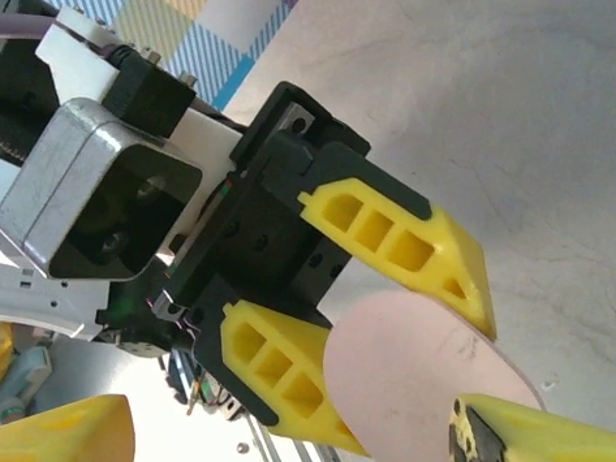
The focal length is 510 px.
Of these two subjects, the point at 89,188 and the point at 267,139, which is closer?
the point at 89,188

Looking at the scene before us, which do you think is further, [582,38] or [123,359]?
[123,359]

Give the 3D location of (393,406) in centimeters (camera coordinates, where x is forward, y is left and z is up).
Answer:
(13.3, -2.2, -4.5)

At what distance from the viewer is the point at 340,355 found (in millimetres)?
142

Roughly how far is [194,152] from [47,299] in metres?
0.292

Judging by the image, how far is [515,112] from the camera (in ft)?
1.286

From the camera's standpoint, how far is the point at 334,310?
45.7cm

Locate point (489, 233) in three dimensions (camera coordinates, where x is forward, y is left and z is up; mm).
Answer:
(379, -132, -2)

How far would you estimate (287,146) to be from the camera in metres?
0.166

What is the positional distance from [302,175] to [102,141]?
6.4 cm

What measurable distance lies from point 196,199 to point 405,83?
34.7cm

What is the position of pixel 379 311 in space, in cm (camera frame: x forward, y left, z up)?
(13.8, -1.9, -2.2)

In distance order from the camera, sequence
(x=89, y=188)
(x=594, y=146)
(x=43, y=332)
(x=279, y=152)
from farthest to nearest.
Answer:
(x=43, y=332) → (x=594, y=146) → (x=279, y=152) → (x=89, y=188)

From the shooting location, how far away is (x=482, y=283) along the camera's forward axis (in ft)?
0.470

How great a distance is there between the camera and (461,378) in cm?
12.7

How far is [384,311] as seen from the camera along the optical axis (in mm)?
138

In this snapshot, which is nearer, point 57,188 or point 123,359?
point 57,188

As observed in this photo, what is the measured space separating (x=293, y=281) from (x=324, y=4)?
48.8 centimetres

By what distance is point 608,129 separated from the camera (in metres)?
0.343

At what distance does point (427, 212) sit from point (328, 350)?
4.7cm

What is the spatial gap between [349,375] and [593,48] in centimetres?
33.9

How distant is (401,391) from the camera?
0.434 feet

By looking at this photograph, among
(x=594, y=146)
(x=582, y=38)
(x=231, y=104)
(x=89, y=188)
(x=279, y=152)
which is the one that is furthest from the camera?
(x=231, y=104)
